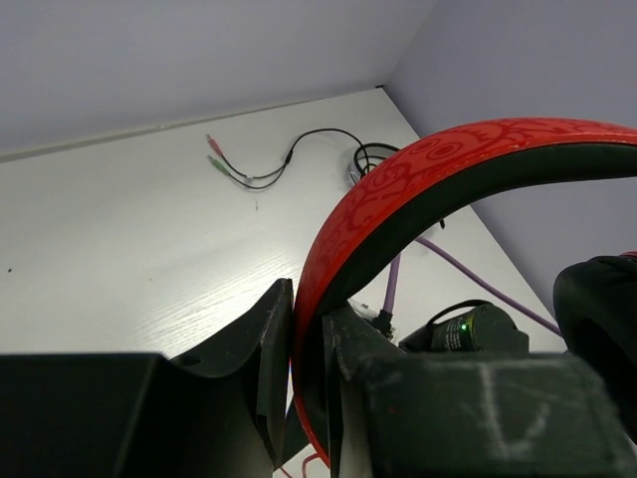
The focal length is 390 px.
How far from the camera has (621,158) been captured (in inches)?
3.75

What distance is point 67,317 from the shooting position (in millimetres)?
482

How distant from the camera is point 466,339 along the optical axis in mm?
320

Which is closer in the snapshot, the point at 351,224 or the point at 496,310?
the point at 351,224

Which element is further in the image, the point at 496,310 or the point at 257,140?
the point at 257,140

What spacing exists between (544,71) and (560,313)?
676mm

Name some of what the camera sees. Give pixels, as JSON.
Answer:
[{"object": "black cable", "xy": [289, 157]}]

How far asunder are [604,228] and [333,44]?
1.953 ft

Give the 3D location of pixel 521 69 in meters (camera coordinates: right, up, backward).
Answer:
(0.364, 0.319, -0.702)

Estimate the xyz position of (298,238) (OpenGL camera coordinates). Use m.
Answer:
(-0.039, 0.010, -0.658)

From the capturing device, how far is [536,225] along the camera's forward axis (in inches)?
30.73

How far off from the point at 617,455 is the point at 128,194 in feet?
2.114

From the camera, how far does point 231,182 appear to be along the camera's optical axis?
0.661 meters

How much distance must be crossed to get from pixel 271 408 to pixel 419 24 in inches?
35.90

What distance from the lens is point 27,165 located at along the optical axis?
549mm

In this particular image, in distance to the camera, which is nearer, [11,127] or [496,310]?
[496,310]

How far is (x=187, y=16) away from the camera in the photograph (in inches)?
20.57

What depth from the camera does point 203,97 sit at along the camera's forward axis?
2.193 ft
